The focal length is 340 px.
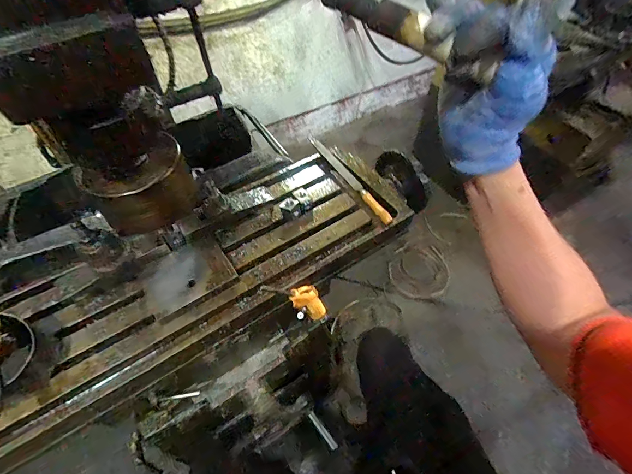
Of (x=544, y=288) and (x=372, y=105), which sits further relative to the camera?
(x=372, y=105)

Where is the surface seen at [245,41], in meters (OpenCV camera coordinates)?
(-0.324, -0.903, 1.556)

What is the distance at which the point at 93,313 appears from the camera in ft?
1.662

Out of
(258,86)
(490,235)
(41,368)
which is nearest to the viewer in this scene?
(490,235)

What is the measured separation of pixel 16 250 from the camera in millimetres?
575

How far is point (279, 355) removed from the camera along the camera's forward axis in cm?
63.4

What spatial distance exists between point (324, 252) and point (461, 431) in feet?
1.377

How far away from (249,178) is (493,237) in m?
0.466

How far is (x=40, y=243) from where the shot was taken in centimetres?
57.9

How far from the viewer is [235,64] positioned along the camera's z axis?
160.4 cm

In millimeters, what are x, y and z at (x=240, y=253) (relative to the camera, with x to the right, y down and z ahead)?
(-126, 28, 561)

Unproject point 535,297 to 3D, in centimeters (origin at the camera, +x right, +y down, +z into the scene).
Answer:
(20.5, 5.6, 31.5)

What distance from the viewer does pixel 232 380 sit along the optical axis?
60.6 cm

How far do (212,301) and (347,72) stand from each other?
180.5 cm

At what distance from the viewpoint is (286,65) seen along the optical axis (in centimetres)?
172.1

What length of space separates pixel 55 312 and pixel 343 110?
75.93 inches

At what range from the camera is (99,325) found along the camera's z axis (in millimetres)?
493

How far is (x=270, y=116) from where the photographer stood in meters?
1.875

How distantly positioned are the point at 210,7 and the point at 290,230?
1.305 m

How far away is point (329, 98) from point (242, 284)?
1748 millimetres

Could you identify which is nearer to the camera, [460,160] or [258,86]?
[460,160]

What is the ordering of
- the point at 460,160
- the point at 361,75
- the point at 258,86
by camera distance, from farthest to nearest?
the point at 361,75 > the point at 258,86 > the point at 460,160

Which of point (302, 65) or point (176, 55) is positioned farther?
point (302, 65)
